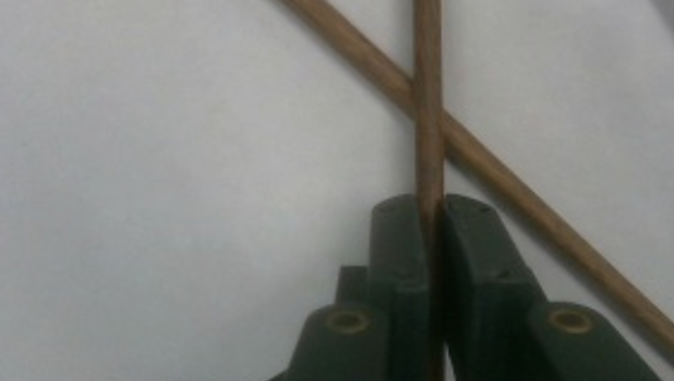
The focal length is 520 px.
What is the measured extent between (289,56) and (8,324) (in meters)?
0.079

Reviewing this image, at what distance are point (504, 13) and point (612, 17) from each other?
2.8cm

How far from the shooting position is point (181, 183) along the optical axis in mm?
114

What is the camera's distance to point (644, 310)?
0.355 feet

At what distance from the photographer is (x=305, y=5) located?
12.0cm

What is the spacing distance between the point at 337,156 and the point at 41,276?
0.211ft

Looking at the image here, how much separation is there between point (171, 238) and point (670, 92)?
4.75 inches

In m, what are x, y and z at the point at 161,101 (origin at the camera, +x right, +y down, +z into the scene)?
(-0.038, -0.019, 0.117)

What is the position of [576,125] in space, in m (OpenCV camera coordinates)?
(0.056, -0.015, 0.118)

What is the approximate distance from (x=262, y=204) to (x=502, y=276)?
0.059m

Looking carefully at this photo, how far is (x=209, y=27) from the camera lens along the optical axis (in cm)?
12.1

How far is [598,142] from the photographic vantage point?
0.385ft

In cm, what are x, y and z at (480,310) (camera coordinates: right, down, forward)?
(1.9, 1.6, 6.8)

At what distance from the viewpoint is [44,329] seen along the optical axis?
0.107 m

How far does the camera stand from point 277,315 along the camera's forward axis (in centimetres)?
10.8

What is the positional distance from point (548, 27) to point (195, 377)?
0.112m

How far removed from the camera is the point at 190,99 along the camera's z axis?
11.8cm

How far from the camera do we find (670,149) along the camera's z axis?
4.62 inches
